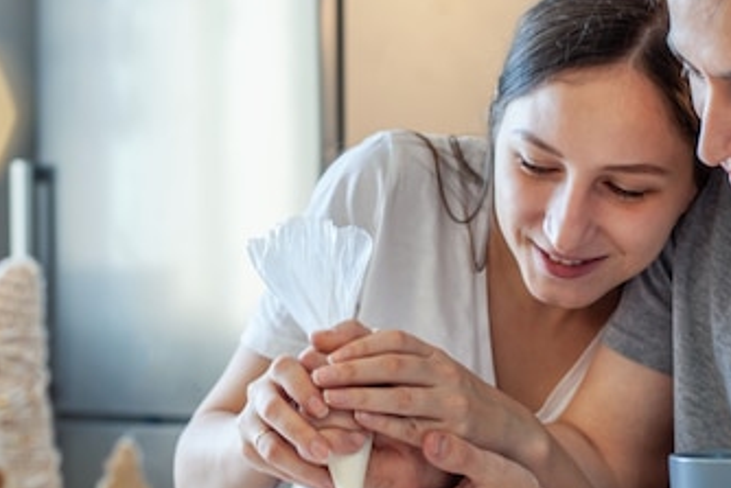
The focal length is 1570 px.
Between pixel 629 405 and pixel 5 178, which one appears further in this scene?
pixel 5 178

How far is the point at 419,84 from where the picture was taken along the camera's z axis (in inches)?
116

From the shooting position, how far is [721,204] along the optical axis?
1.64m

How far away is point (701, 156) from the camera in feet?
4.51

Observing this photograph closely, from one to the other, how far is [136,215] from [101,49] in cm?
37

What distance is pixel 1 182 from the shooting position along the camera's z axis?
3.41m

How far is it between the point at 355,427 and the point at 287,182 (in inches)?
63.4

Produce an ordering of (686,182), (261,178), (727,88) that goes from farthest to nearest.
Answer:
(261,178)
(686,182)
(727,88)

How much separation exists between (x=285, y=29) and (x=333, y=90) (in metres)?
0.16

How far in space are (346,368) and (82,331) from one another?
2017 mm

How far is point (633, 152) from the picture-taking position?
1.53m

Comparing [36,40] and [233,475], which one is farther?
[36,40]

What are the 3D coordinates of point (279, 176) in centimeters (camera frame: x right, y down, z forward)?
(-16, -13, 294)

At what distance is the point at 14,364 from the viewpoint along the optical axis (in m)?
0.67

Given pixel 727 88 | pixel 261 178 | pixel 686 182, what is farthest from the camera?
pixel 261 178

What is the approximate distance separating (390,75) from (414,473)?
1.61 m

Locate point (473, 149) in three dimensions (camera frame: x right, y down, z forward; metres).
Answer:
(0.13, -0.11, 1.90)

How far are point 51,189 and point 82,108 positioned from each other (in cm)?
18

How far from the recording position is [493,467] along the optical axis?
1.34 metres

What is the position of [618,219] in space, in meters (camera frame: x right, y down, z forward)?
(0.25, -0.02, 1.56)

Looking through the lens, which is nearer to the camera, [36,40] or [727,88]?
[727,88]

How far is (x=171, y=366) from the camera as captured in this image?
311cm

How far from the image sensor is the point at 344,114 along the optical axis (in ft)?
9.37
